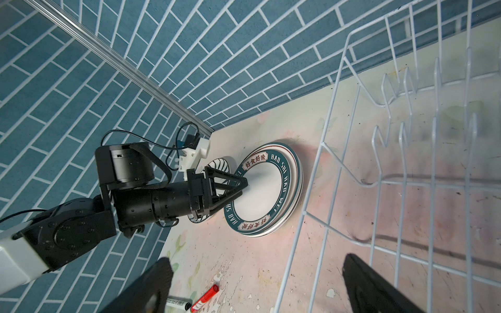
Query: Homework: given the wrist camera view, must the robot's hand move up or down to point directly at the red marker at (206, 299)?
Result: down
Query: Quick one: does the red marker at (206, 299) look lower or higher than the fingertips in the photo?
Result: lower
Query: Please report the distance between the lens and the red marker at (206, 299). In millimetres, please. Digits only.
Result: 366
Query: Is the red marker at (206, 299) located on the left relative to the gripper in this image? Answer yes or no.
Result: yes
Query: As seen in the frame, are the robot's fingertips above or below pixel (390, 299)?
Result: above
